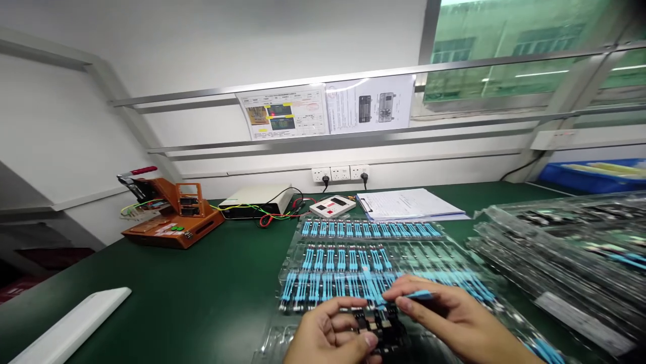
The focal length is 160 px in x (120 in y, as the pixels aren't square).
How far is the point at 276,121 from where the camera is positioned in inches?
22.88

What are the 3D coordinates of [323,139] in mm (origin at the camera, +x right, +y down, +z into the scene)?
(13, -251, 686)

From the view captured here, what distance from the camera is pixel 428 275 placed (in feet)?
1.031

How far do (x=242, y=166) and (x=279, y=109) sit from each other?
439mm

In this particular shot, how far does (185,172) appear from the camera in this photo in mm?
809

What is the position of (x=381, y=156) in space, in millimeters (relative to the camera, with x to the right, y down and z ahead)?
(293, -169, 765)

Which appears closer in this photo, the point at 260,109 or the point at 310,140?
the point at 260,109

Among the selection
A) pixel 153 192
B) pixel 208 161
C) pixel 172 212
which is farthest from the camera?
pixel 208 161

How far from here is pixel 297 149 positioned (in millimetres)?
749

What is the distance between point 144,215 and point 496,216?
0.920 meters

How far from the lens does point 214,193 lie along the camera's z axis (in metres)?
1.085

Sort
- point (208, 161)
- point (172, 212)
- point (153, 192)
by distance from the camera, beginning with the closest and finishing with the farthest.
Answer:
1. point (153, 192)
2. point (172, 212)
3. point (208, 161)

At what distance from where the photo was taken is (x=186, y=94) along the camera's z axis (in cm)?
54.9

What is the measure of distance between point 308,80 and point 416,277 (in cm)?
68.7

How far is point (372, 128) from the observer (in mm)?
581

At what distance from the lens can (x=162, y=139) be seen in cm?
66.4

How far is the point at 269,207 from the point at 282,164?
34.5 centimetres

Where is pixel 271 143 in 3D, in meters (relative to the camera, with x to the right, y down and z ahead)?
(-0.213, -0.226, 0.678)

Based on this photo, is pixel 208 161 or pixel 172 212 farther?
pixel 208 161

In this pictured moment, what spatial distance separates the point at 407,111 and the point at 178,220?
922 mm

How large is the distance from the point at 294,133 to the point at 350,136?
240mm

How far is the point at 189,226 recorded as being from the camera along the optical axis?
1.601ft

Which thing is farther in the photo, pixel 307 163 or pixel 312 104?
pixel 307 163
